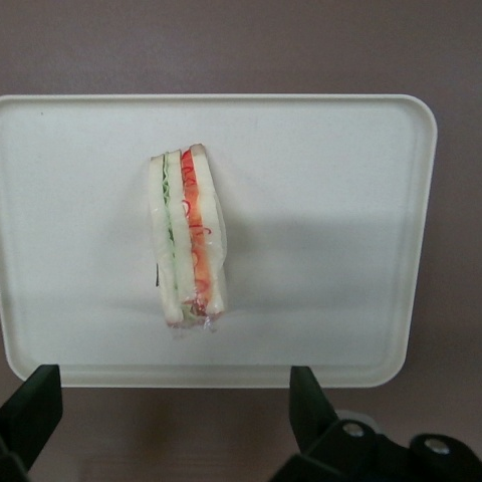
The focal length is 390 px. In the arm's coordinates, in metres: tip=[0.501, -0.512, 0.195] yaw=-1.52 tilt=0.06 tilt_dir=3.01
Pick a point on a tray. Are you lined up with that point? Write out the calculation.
Tray: pixel (321, 176)
Where the gripper would land: (190, 287)
Offset right in the image ≈ 0.108 m
Offset up in the image ≈ 0.071 m
Image right, in the arm's axes = (cos(yaw), sin(yaw)) = (cos(-1.52), sin(-1.52)) = (0.051, -0.999)
Image up, in the arm's axes = (-sin(yaw), cos(yaw)) = (0.999, 0.051)
Move = offset right × image right + offset up × image up = 0.108 × (0.051, -0.999) + 0.071 × (0.999, 0.051) = (0.076, -0.104) m
New position = tip + move = (0.501, -0.512) + (0.076, -0.104) = (0.577, -0.616) m
Length of the move = √(0.076² + (-0.104)²) = 0.129 m
Lined up (within 0.02 m)? 0.129 ≥ 0.02, so no
